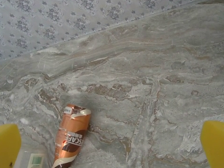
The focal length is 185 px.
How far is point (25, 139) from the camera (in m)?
0.46
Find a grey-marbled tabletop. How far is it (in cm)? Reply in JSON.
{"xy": [169, 90], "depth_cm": 40.7}
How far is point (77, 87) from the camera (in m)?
0.50
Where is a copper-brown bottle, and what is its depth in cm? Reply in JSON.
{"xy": [71, 136], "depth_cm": 36.7}
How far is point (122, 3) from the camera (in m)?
0.55
